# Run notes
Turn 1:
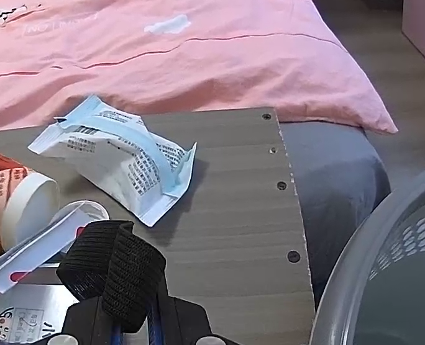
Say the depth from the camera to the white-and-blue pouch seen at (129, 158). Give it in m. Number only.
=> 0.238
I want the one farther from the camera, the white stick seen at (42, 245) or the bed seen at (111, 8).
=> bed
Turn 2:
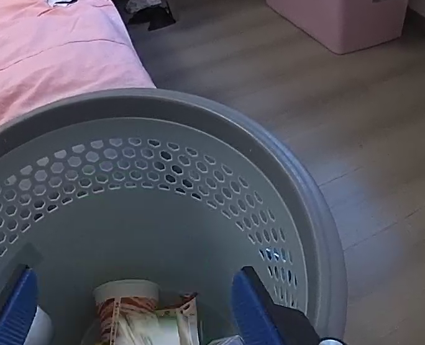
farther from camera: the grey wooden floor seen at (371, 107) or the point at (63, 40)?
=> grey wooden floor seen at (371, 107)
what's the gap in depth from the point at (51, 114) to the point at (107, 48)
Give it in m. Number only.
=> 0.353
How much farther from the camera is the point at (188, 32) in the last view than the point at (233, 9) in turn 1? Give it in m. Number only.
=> 1.027
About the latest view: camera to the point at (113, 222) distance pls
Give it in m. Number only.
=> 0.321
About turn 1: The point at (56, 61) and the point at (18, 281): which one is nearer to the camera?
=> point at (18, 281)
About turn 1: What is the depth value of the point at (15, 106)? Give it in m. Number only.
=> 0.478
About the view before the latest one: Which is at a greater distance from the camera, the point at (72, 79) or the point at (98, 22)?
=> point at (98, 22)
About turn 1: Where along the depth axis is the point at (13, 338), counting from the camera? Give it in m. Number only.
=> 0.160
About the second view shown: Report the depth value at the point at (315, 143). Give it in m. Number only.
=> 1.104
